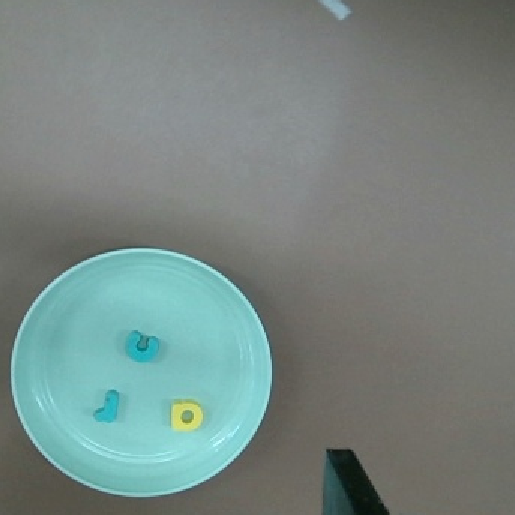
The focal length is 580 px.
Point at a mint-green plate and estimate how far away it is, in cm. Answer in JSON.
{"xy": [161, 295], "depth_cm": 45.5}
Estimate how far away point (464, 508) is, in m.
0.50
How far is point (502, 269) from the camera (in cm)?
47.0
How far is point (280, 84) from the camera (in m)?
0.44
